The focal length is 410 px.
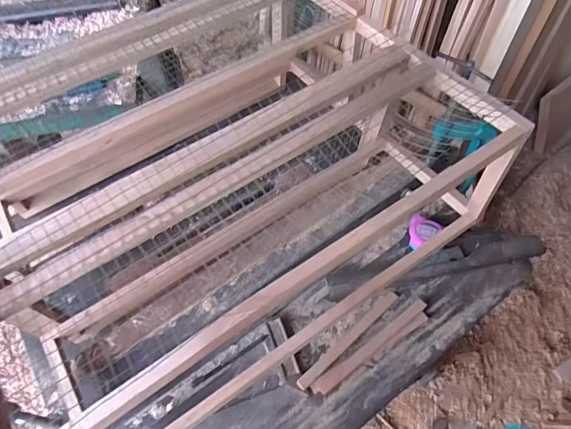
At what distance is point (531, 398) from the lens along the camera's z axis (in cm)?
122.6

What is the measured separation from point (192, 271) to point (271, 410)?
258 mm

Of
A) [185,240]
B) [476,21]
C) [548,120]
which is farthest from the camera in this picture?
[548,120]

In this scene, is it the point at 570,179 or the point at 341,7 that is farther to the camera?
the point at 570,179

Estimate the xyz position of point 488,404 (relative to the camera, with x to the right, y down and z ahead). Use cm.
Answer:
(60.5, 56.7, 123.0)

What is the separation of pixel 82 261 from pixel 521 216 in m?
1.596

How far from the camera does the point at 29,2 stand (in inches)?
49.94

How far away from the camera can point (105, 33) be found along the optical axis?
2.185 ft

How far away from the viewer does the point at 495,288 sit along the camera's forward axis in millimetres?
714

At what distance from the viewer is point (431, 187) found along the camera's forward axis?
0.464 metres

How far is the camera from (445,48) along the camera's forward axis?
1.549m

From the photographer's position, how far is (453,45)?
1511 mm

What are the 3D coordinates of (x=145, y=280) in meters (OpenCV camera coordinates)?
(-0.232, 0.110, 0.684)

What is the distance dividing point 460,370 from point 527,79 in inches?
40.51

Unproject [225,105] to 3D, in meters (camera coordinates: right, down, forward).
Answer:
(-0.140, -0.253, 0.955)

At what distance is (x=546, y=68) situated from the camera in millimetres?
1568

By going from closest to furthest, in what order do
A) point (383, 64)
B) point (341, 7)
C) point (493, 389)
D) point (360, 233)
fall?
point (360, 233)
point (383, 64)
point (341, 7)
point (493, 389)

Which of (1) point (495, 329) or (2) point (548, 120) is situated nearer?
(1) point (495, 329)

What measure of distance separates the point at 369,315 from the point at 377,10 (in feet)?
4.689

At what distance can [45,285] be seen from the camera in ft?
1.411

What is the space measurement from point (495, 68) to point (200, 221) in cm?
103.6

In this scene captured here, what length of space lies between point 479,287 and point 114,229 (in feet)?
1.957

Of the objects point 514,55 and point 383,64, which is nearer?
point 383,64
